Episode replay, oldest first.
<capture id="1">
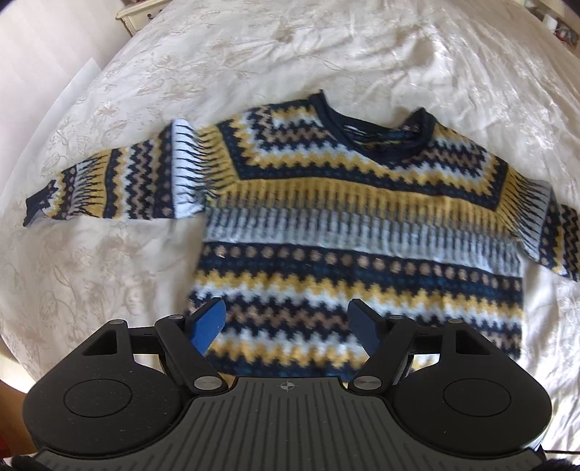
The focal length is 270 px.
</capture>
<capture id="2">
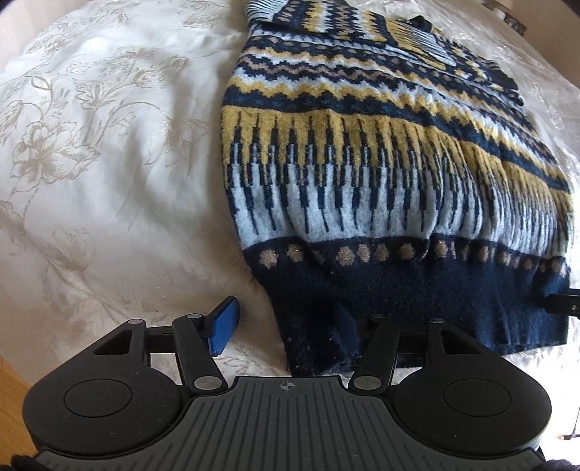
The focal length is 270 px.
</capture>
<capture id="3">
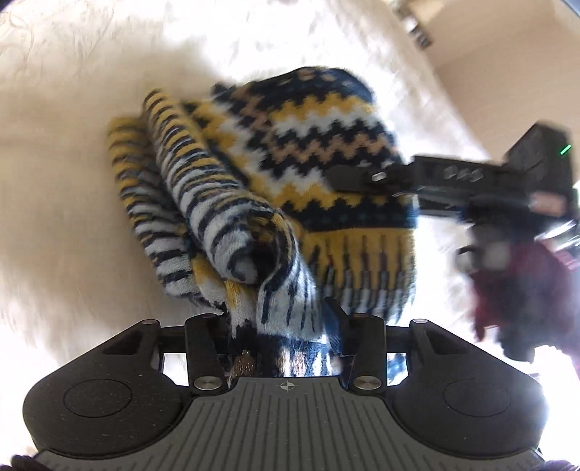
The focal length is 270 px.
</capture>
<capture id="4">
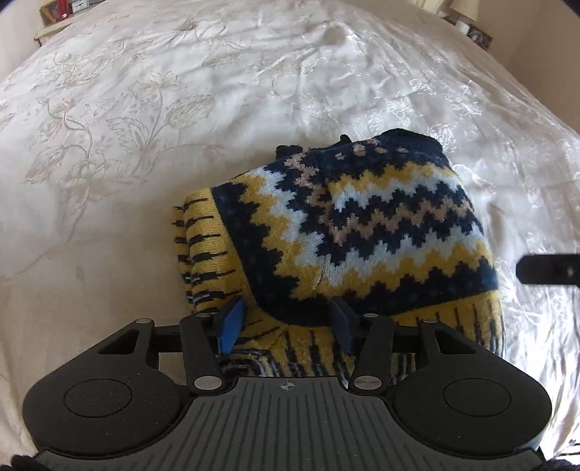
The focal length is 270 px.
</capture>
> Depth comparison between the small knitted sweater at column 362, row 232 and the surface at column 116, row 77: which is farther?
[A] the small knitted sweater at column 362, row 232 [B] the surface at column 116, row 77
B
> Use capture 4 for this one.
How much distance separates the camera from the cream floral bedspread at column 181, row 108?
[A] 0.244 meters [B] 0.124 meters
A
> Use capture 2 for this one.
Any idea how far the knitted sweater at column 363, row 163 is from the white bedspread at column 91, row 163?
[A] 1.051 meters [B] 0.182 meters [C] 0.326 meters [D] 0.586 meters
B
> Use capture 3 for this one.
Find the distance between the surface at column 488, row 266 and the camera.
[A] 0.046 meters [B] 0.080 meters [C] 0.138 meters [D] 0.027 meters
C
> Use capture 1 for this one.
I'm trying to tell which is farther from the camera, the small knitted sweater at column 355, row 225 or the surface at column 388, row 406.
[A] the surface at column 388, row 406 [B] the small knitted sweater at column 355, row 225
B
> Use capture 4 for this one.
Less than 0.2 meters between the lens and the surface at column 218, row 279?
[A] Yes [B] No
A
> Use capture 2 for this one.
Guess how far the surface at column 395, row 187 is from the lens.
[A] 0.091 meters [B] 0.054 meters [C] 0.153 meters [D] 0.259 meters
C
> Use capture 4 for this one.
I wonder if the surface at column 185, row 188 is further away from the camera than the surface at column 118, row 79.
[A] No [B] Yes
A
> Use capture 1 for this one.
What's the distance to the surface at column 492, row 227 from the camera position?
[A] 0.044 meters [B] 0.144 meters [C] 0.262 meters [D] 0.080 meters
C
